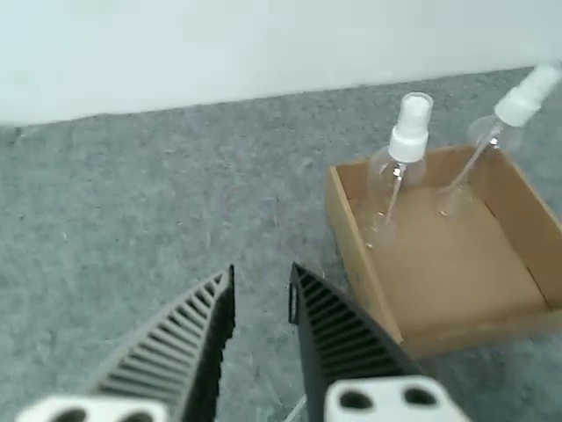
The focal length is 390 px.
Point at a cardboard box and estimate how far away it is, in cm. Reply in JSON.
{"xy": [472, 279], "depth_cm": 32.0}
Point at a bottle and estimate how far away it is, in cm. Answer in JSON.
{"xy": [498, 131], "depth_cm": 29.0}
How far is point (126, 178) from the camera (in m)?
0.379
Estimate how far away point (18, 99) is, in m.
0.435
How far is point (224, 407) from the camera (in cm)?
26.9
